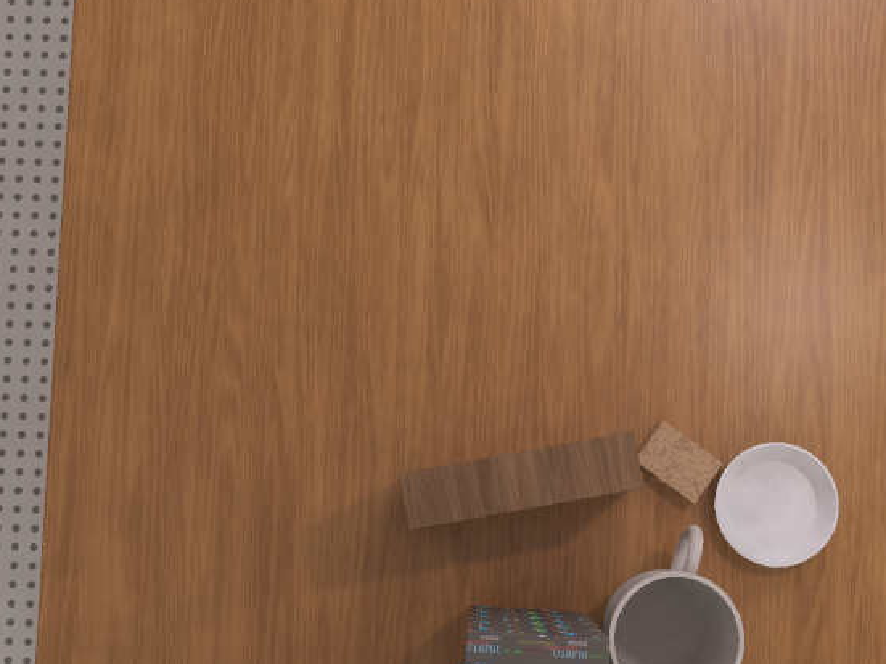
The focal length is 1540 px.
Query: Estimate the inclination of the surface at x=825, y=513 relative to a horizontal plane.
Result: 54°.
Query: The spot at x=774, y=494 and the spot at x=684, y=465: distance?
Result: 8 centimeters.
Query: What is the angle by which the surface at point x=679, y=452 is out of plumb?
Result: 90°.
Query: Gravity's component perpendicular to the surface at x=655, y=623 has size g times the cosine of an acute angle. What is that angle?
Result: 0°.
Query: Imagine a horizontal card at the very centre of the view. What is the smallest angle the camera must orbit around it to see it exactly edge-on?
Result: 83°.
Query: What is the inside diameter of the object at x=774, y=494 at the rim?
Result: 9 centimeters.
